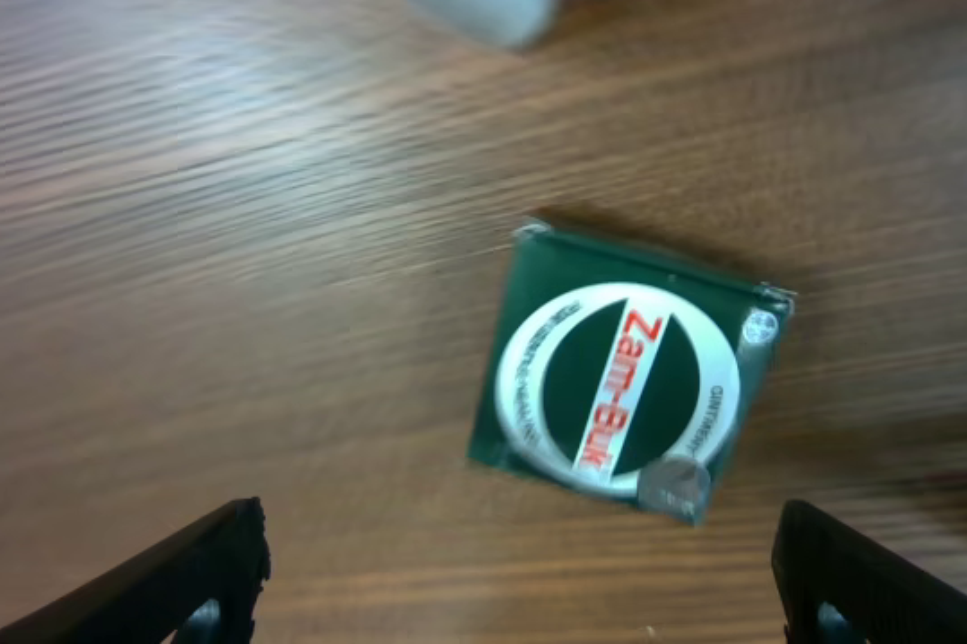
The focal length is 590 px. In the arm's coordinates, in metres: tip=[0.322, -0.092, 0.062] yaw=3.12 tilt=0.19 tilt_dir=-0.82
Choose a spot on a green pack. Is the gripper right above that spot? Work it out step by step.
Green pack: pixel (635, 341)
Spot straight below the gripper: (546, 401)
Gap right in the picture ~ 0.021 m
Gap up in the picture ~ 0.016 m
Picture right, in the arm's axes = (cos(yaw), sin(yaw)) = (cos(3.12), sin(3.12)) = (-1.000, 0.022)
Picture up, in the arm's axes = (-sin(yaw), cos(yaw)) = (-0.022, -1.000)
Move = gap right * picture right + gap up * picture up = 0.021 * (-1.000, 0.022) + 0.016 * (-0.022, -1.000) = (-0.021, -0.016) m
Goal = tip + move = (0.322, -0.092) + (-0.021, -0.016) = (0.301, -0.108) m
Length of the move = sqrt((-0.021)**2 + (-0.016)**2) = 0.026 m
Lined up (within 0.02 m)? 0.026 >= 0.02, so no
